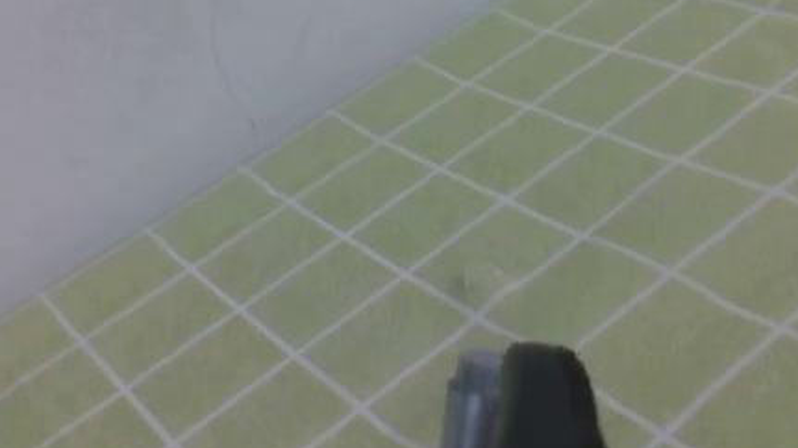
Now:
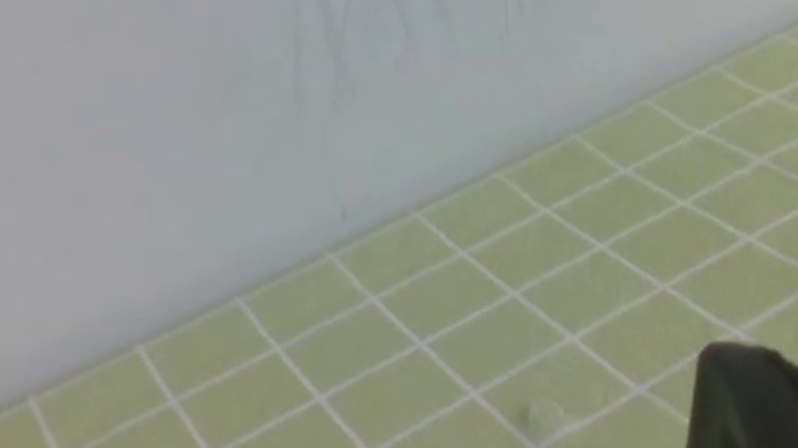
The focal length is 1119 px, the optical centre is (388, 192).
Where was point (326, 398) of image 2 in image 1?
[246, 308]
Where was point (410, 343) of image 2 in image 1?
[332, 237]
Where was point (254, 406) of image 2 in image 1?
[169, 329]
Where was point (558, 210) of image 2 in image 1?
[480, 81]
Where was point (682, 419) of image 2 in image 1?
[631, 255]
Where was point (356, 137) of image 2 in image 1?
[250, 37]
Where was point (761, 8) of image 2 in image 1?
out of view
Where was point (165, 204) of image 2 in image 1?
[45, 133]
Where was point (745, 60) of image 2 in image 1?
out of view
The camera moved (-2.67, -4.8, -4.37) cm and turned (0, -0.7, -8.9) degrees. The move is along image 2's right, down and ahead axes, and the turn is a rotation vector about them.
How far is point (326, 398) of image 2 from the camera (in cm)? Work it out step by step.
Same point in image 1: (246, 308)
Lens distortion: small
Without the rotation = (246, 308) rotated by (0, 0.7, 8.9) degrees = (244, 286)
Disparity in y = 286 − 398 = -112 px
Pixels from centre = 286 − 192 = 94 px
Depth = (focal length × move down − pixels from centre × move ahead) / disparity = (1119 × (-4.8) − 94 × (-4.37)) / (-112) = (-5371.2 − (-410.78)) / (-112) = -4960.42 / (-112) = 44.3 cm
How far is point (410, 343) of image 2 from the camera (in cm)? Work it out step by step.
Same point in image 1: (332, 237)
Lens distortion: small
Without the rotation = (332, 237) rotated by (0, 0.7, 8.9) degrees = (339, 229)
Disparity in y = 229 − 343 = -114 px
Pixels from centre = 229 − 192 = 37 px
Depth = (focal length × move down − pixels from centre × move ahead) / disparity = (1119 × (-4.8) − 37 × (-4.37)) / (-114) = (-5371.2 − (-161.69)) / (-114) = -5209.51 / (-114) = 45.7 cm
